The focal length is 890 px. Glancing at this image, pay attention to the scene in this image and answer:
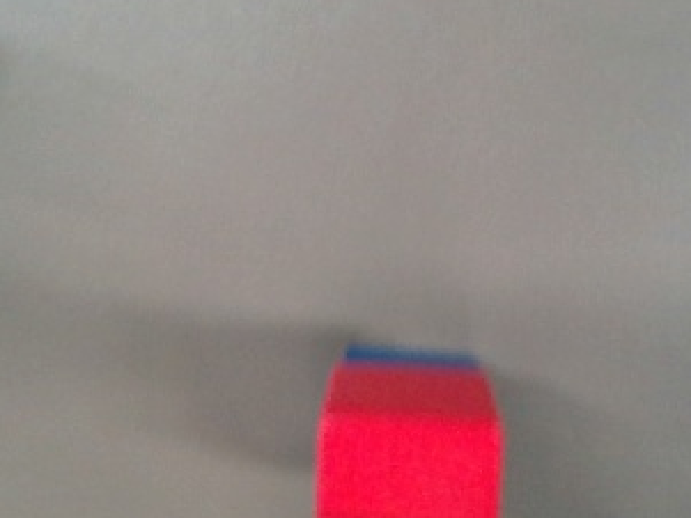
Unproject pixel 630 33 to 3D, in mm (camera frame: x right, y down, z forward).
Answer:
(98, -78, 306)

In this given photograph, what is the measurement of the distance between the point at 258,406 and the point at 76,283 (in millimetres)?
82

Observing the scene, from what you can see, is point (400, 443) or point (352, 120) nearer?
point (400, 443)

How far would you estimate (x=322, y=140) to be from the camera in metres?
0.32

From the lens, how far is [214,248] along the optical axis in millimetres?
325

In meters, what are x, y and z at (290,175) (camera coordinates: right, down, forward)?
(-0.020, -0.030, 0.320)

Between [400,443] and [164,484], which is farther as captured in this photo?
[164,484]

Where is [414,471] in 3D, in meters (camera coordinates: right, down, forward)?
(0.019, 0.057, 0.238)

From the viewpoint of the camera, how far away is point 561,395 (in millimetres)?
328

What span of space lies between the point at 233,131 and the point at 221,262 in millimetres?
48

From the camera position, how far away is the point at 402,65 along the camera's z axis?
312 mm

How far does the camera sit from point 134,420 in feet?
1.11

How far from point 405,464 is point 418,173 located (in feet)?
0.39

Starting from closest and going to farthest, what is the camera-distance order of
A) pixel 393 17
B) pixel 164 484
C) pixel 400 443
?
1. pixel 400 443
2. pixel 393 17
3. pixel 164 484

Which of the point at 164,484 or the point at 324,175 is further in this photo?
the point at 164,484

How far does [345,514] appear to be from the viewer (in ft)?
0.79

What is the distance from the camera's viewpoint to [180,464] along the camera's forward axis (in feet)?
1.11

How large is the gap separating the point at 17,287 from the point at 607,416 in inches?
8.85

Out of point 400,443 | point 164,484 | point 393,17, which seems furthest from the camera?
point 164,484

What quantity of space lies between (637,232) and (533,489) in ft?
0.34

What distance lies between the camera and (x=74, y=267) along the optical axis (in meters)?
0.33

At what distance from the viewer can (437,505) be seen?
0.24 m

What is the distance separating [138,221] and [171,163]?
0.080 feet
